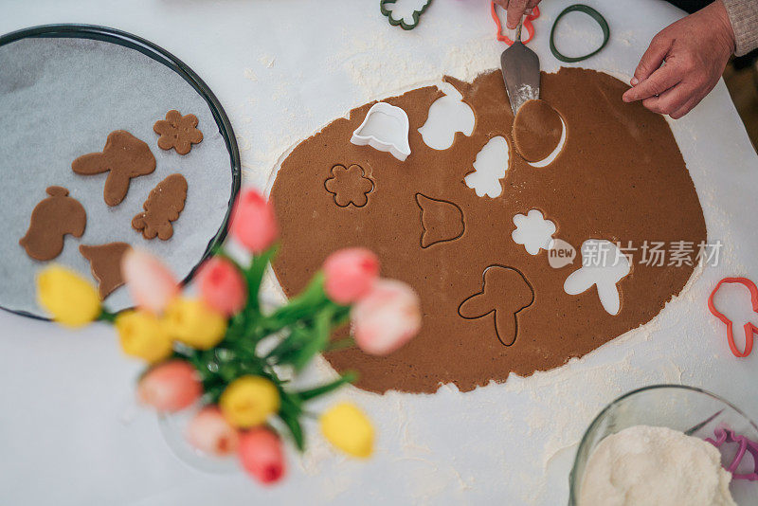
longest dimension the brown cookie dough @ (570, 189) Around 19.0 inches, longest side.
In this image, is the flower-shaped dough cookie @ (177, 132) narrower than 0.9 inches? No.
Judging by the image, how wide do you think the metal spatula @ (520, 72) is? Probably around 1.6 inches.
